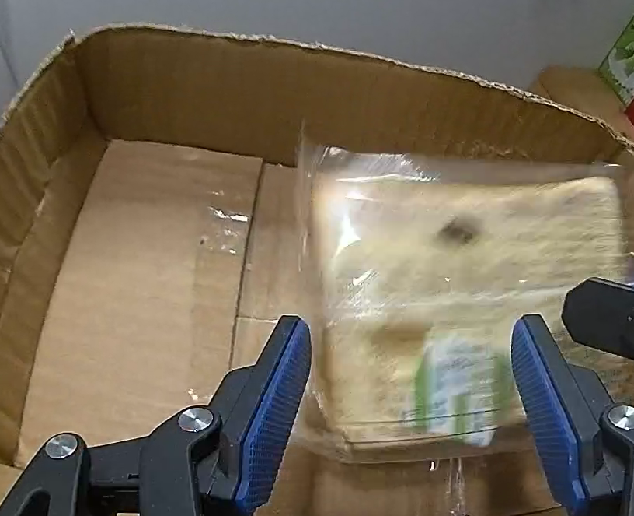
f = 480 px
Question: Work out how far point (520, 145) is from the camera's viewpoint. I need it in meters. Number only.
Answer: 0.205

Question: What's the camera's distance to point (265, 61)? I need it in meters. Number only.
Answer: 0.181

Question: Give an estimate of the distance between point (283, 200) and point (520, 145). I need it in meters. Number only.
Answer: 0.114

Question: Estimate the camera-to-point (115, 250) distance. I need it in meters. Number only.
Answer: 0.189

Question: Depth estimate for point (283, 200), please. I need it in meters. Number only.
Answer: 0.213

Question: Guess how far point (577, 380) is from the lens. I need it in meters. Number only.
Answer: 0.083

